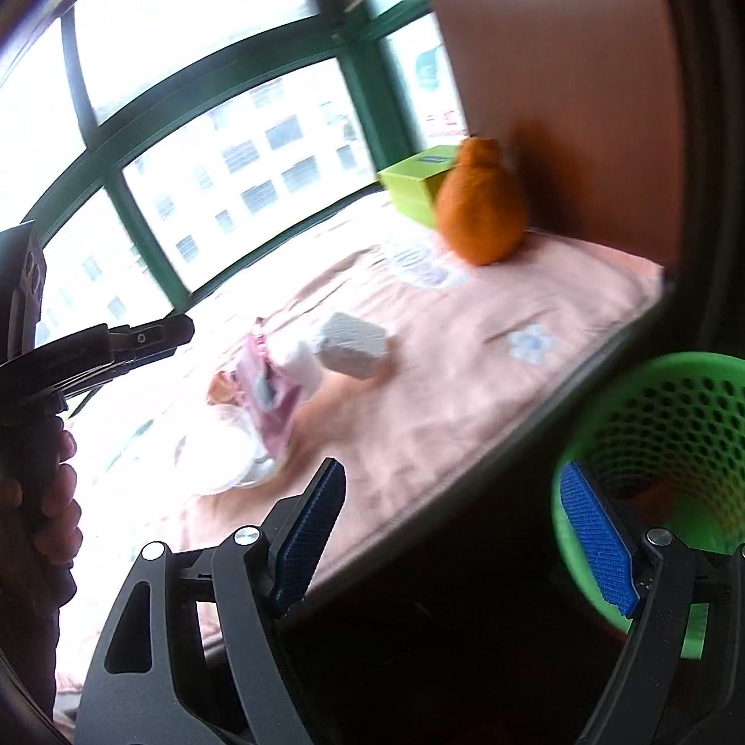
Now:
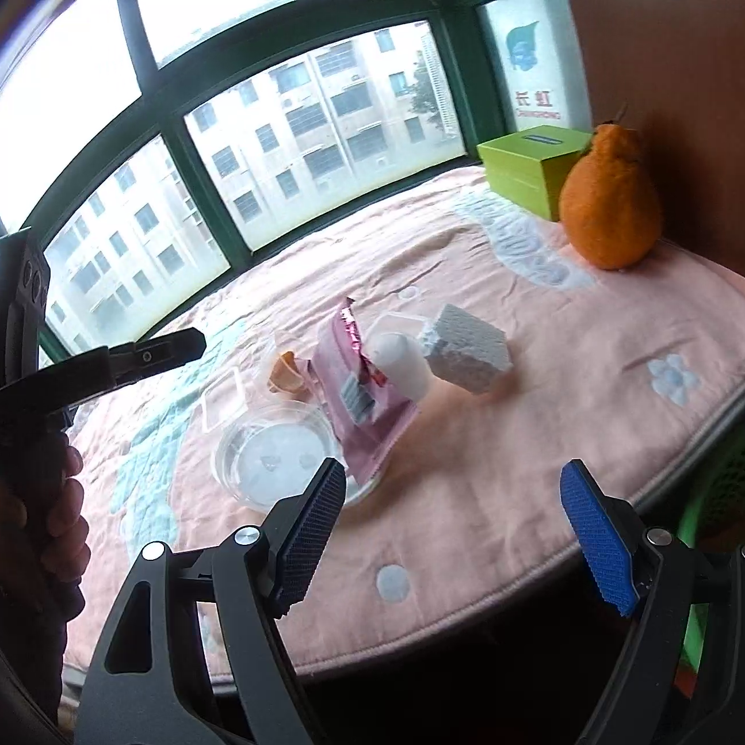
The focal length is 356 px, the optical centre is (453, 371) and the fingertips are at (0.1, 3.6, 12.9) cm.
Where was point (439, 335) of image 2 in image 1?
[324, 335]
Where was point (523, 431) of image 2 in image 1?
[398, 403]
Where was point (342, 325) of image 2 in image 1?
[254, 338]
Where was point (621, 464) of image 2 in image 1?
[476, 417]
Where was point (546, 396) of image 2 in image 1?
[418, 374]
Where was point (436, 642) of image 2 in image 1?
[337, 584]
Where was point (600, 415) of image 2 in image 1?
[461, 382]
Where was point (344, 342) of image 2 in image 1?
[255, 350]
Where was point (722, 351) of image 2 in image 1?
[581, 314]
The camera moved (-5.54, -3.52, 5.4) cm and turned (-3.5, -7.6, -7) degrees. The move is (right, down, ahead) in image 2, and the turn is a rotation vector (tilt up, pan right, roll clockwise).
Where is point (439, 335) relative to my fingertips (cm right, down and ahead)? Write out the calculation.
In image 1: (324, 335)
Lens distortion: too large to triangulate
Depth by eye ≈ 23.8 cm
Right of the camera = (x - centre x) × depth / focal length = (439 - 453) × 23.8 / 356 = -0.9 cm
Down from the camera = (y - centre y) × depth / focal length = (335 - 371) × 23.8 / 356 = -2.4 cm
From the fingertips = (right, down, depth) - fingertips = (-0.9, -2.4, 23.8) - (0.1, 3.6, 12.9) = (-1.0, -6.0, 10.9) cm
Between the fingers? no
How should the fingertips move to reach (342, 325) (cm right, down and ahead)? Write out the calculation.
In image 1: (254, 338)
Lens distortion: too large to triangulate
Depth by eye ≈ 25.1 cm
Right of the camera ≈ -8.2 cm
Down from the camera ≈ -3.4 cm
From the fingertips = (right, down, depth) - fingertips = (-8.2, -3.4, 25.1) - (0.1, 3.6, 12.9) = (-8.3, -7.0, 12.2) cm
Between the fingers? no
